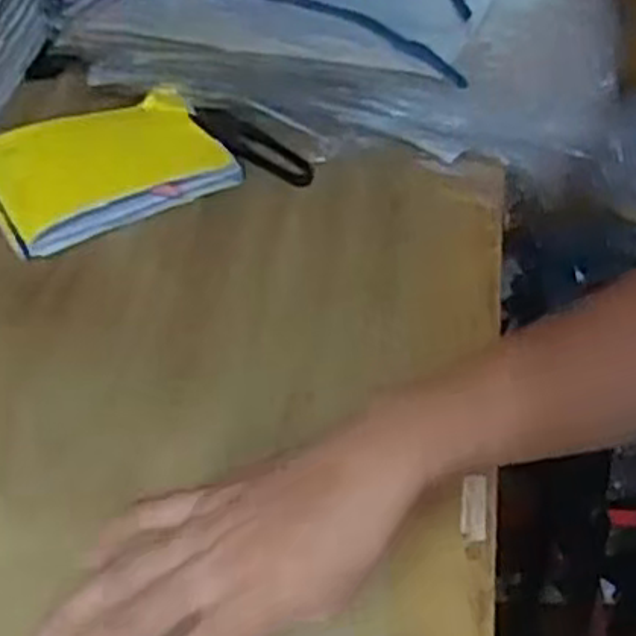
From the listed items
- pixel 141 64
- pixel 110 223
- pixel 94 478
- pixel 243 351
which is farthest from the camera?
pixel 141 64

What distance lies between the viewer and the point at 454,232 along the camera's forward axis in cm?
61.7

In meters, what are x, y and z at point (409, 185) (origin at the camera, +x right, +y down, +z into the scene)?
(0.060, -0.086, 0.641)

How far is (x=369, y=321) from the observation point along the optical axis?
57.6 cm

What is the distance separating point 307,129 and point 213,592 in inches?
15.29

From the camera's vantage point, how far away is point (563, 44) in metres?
0.648

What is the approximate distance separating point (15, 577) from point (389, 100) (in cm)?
36.1

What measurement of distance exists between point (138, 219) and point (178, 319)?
0.085m

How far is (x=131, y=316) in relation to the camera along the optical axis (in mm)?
579

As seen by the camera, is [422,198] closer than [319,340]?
No

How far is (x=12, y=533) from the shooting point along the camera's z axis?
19.08 inches

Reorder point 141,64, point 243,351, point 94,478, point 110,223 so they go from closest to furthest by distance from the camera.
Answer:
point 94,478 → point 243,351 → point 110,223 → point 141,64

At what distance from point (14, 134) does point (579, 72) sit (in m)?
0.369

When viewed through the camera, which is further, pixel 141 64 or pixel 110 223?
pixel 141 64

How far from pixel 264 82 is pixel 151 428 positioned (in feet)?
0.851

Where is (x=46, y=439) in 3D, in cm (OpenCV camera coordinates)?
(-13.7, 6.3, 51.7)

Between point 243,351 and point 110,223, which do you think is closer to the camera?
point 243,351

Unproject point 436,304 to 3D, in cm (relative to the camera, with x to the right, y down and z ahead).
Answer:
(7.1, -0.8, 58.0)

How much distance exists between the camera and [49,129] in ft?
2.178

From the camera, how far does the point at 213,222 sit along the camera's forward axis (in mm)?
636

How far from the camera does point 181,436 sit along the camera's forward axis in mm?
521

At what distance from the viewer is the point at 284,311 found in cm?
58.4

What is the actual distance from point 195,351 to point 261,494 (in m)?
0.203
